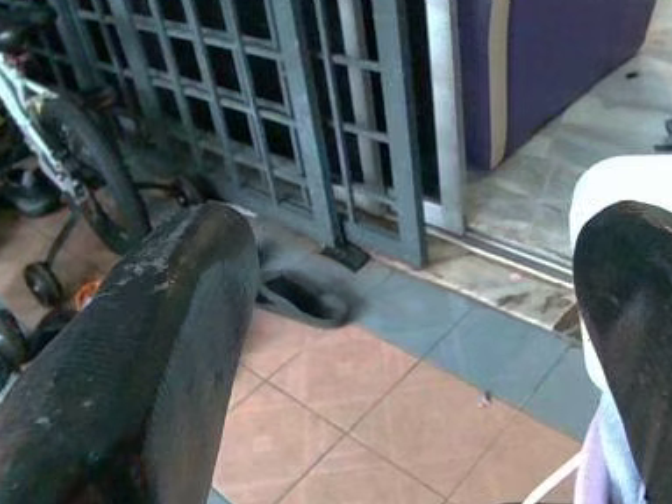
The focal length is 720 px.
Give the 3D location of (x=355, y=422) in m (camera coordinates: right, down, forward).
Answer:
(0.030, 0.254, 1.083)

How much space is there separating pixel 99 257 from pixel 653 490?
151.7cm

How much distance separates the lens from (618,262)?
0.294 feet

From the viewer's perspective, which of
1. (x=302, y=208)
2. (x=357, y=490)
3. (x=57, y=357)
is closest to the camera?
(x=57, y=357)

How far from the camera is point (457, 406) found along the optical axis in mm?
1069

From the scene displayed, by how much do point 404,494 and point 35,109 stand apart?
1064mm

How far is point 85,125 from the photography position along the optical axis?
1304mm

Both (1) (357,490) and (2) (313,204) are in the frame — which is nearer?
(1) (357,490)

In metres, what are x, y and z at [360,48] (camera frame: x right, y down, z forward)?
(0.041, -0.340, 1.161)

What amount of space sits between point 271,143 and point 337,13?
366mm

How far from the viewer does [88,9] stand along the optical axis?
163.8 centimetres

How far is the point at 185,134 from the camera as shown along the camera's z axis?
158.9 cm

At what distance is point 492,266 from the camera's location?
128.3 centimetres

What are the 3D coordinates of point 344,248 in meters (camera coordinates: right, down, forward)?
(0.017, -0.008, 1.388)

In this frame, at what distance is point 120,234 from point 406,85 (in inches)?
27.62

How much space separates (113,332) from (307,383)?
3.643 feet

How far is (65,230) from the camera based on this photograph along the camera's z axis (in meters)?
1.432

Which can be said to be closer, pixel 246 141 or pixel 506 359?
pixel 506 359

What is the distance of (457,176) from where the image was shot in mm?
1317

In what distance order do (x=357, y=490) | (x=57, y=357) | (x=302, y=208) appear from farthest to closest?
(x=302, y=208) > (x=357, y=490) > (x=57, y=357)

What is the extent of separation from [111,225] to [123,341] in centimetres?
147.9

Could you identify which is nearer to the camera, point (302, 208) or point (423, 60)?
point (423, 60)

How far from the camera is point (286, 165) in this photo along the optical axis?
4.651ft
